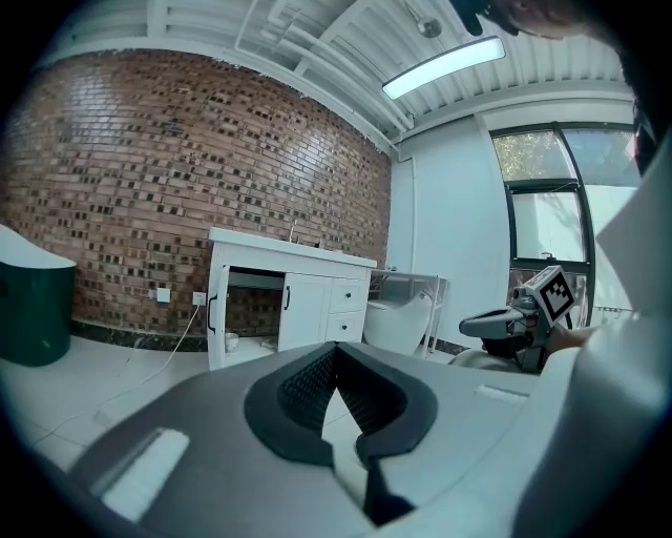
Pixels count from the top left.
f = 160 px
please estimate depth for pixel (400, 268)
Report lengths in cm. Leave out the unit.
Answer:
192.5
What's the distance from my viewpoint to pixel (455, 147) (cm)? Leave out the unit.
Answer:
140.9
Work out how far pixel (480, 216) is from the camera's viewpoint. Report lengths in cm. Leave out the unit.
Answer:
124.7
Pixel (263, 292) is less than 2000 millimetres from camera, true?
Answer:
Yes.
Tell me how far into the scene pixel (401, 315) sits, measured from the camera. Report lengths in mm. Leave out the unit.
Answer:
1246
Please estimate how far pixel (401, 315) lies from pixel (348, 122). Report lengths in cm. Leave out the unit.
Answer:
228.7
